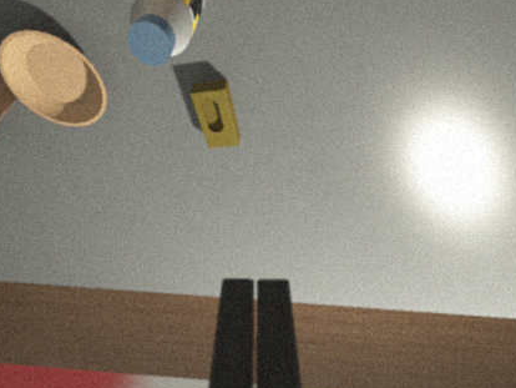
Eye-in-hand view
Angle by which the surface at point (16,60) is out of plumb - 48°
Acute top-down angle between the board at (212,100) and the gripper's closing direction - 81°
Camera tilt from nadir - 47°
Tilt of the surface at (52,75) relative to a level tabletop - 0°
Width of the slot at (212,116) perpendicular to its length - 2 centimeters
